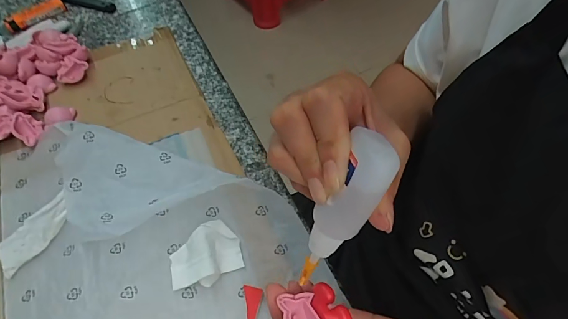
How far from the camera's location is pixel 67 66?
1.350 feet

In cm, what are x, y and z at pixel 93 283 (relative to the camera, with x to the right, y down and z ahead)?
(-15.1, 9.8, 28.0)

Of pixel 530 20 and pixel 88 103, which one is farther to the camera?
pixel 88 103

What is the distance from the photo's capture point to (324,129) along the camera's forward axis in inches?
5.91

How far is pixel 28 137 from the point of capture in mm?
370

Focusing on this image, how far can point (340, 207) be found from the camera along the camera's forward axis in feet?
0.505

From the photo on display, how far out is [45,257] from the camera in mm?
304

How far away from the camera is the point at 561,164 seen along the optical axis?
0.207m

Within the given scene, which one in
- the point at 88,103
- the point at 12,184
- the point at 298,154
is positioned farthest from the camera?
the point at 88,103

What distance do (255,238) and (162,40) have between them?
11.58 inches

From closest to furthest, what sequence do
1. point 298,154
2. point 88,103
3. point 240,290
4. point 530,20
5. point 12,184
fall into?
point 298,154 → point 530,20 → point 240,290 → point 12,184 → point 88,103

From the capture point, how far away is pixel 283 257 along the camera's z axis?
30.4 cm

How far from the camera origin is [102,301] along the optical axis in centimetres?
27.3

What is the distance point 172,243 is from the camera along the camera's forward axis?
303mm

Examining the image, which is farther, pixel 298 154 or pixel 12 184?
pixel 12 184

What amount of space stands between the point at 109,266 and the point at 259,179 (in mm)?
150

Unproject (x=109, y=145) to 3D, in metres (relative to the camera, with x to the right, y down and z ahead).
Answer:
(-0.156, -0.013, 0.315)

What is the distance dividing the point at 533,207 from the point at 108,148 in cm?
32.8

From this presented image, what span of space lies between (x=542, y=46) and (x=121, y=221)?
321 millimetres

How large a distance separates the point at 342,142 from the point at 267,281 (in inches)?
7.30

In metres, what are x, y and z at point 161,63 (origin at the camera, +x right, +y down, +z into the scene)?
(-0.147, -0.115, 0.423)

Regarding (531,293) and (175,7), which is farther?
(175,7)

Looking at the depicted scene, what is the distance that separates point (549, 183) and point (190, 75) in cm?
36.3
